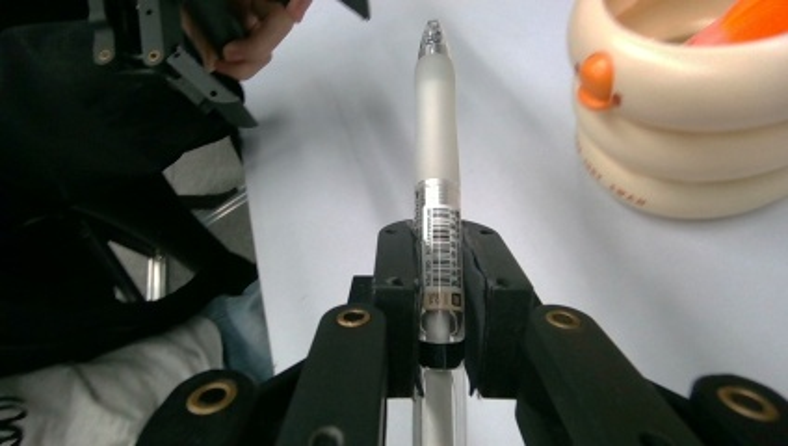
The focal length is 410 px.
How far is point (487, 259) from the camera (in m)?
0.082
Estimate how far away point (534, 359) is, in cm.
6.5
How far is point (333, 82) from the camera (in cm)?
38.1
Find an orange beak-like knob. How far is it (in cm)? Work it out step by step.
Location: (597, 97)
Endpoints: (597, 52), (597, 108)
Apparent size = 108 - 52 = 56 px
True size ≈ 2.0 cm
Distance = focal length · true size / apparent size = 410 · 2.0 / 56 = 14.6 cm
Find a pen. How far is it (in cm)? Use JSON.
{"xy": [435, 222], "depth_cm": 9.2}
